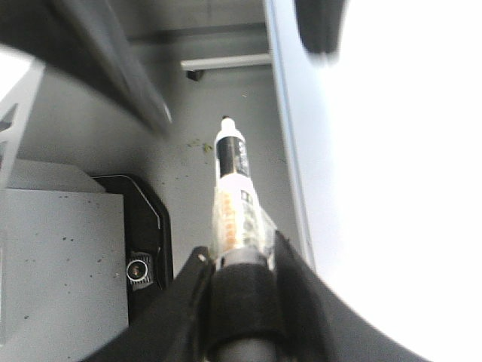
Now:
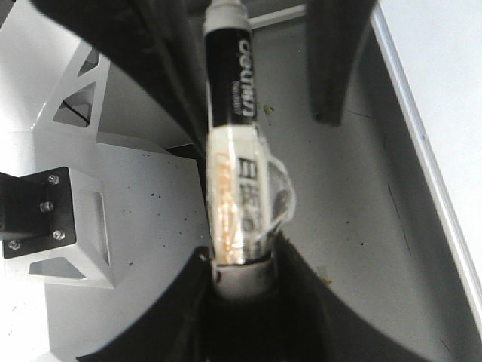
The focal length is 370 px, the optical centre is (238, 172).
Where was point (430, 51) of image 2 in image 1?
[320, 174]
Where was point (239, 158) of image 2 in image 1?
moved
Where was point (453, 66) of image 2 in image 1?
[334, 194]
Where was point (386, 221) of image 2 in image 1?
hidden
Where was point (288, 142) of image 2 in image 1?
hidden
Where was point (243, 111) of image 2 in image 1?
moved
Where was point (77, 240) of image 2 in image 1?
out of view
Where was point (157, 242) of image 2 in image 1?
[61, 290]
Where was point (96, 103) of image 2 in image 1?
[8, 154]
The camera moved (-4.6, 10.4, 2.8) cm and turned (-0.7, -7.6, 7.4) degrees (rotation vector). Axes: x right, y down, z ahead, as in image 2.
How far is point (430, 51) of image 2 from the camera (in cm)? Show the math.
Match in image 1: (320, 174)
Lens distortion: small
Without the rotation = (320, 174) rotated by (0.7, 7.6, -7.4) degrees = (373, 155)
Shift in y = 155 - 51 = 104 px
Pixels from centre = 155 - 172 = -17 px
Depth = (focal length * move down - pixels from centre * move ahead) / shift = (370 * 10.4 - (-17) * 2.8) / 104 = (3848 - (-47.6)) / 104 = 3895.6 / 104 = 37.5 cm
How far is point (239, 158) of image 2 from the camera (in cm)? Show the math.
Match in image 1: it moved, so can't triangulate
Depth ~ 10.9 cm
